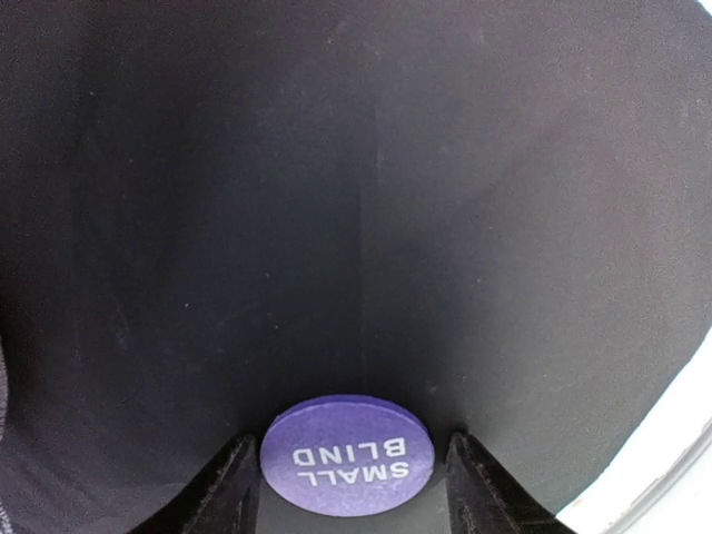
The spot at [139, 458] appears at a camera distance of 96mm.
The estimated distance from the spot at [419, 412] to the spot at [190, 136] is 82mm.
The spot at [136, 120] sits 67mm from the camera.
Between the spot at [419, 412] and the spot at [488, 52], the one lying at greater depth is the spot at [419, 412].
